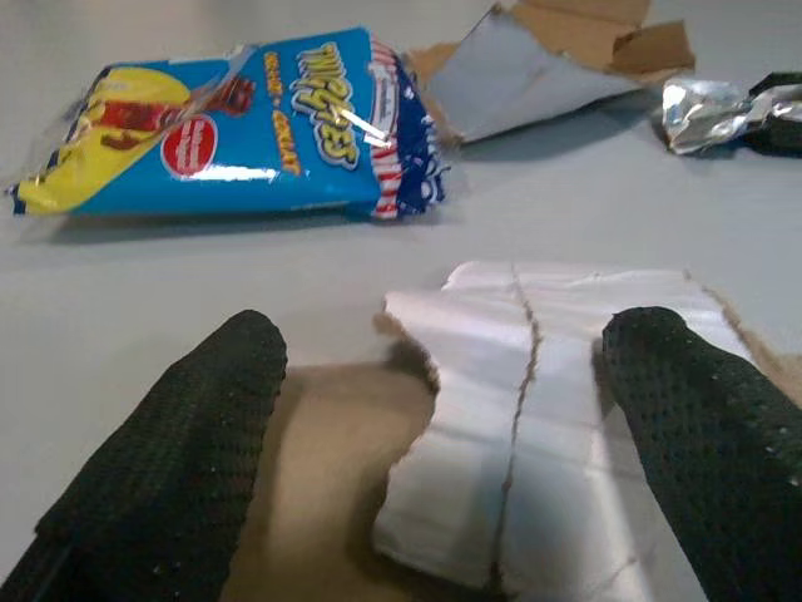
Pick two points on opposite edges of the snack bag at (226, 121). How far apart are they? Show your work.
Real size ~ 14.0 cm
Edges: (71, 120), (432, 124)
Size in pixels = sqrt((432 - 71)**2 + (124 - 120)**2) = 361 px
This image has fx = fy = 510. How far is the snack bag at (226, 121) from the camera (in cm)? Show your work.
Distance from the camera = focal length * real size / size in pixels = 510 * 14.0 / 361 = 19.8 cm
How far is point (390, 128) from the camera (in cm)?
18.9
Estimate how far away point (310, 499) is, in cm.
10.1
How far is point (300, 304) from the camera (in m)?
0.154
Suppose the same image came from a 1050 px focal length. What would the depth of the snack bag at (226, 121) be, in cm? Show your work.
Distance from the camera = focal length * real size / size in pixels = 1050 * 14.0 / 361 = 40.7 cm
